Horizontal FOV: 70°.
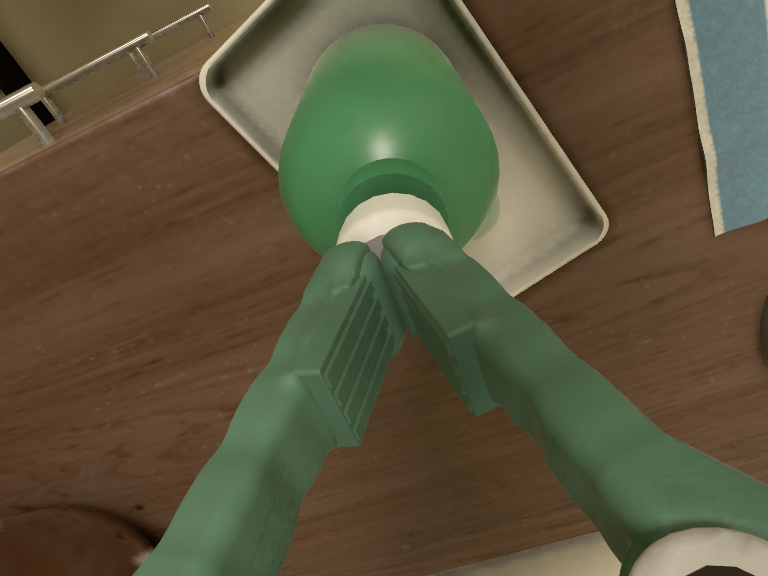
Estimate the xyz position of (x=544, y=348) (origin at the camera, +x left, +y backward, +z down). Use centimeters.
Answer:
(-2.5, -8.7, 1.0)

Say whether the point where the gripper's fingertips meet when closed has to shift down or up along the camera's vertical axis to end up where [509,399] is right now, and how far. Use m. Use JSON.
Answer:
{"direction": "down", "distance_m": 0.021}

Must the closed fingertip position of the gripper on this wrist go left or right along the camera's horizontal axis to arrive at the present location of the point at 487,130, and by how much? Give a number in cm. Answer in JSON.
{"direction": "right", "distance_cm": 3.1}

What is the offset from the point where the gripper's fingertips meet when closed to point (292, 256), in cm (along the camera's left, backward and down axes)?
(5.4, -17.7, -1.6)

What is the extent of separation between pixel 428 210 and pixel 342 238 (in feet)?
0.073

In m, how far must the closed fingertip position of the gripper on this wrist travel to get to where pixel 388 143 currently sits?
0.046

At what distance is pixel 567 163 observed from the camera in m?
0.263

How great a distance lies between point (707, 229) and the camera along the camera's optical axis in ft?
1.014

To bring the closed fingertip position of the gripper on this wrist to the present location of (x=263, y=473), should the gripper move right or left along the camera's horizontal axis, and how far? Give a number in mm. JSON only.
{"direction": "left", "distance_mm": 21}

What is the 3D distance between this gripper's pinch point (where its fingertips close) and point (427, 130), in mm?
51

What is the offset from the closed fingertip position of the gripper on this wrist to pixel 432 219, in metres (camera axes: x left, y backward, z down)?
(-0.009, 0.004, -0.014)

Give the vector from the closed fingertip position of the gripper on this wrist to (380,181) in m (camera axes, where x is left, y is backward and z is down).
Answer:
(0.003, -0.014, -0.027)

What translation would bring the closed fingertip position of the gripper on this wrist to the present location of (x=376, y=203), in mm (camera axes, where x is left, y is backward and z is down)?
(4, 0, -19)

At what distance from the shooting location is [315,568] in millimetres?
486

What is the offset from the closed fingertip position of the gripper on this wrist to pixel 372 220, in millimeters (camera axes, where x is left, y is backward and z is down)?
(5, 6, -14)

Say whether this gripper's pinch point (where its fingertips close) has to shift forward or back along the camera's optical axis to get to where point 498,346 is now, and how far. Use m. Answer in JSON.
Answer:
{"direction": "back", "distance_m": 0.045}

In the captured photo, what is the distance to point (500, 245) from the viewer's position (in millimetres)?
308

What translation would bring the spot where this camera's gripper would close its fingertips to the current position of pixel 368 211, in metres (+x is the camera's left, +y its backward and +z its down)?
(0.006, 0.003, -0.017)
